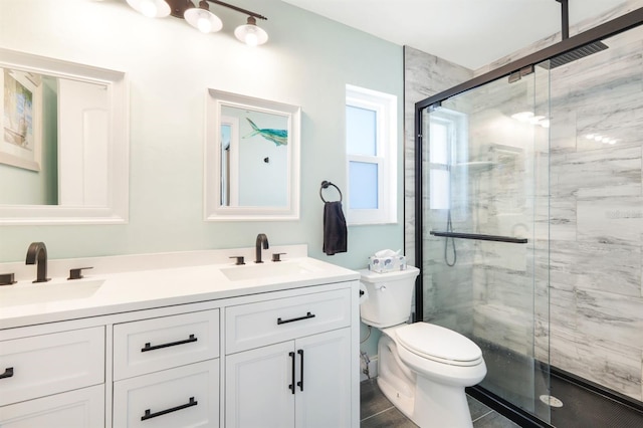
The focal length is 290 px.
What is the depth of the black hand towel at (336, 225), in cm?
184.0
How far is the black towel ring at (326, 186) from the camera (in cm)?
192.3
